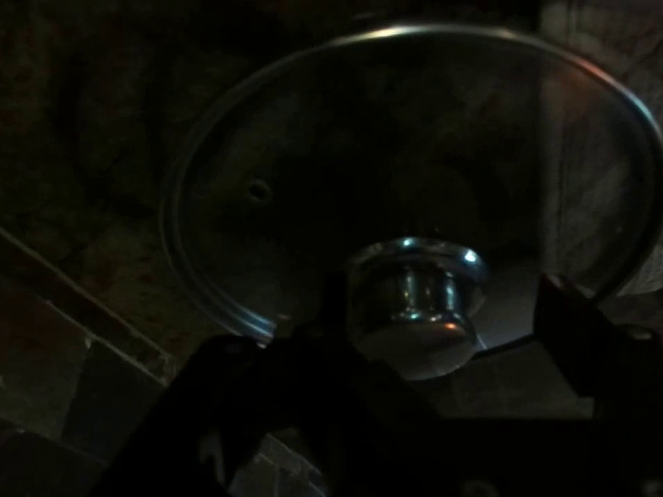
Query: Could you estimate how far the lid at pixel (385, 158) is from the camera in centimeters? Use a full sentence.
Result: Along the camera's viewing axis, the lid at pixel (385, 158) is 18.1 centimetres out.
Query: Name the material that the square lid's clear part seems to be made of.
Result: Glass, but the lid is round, not square.
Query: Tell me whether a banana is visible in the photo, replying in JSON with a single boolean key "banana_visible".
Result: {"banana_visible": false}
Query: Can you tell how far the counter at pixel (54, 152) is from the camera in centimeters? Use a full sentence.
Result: The counter at pixel (54, 152) lies at roughly 18.0 centimetres from the camera.
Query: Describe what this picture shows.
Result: In a dimly lit scene, a round clear glass lid with a shiny metal rim and knob is seen over a dark, mottled surface, with dark gripper parts in the foreground and tiles at the lower left.
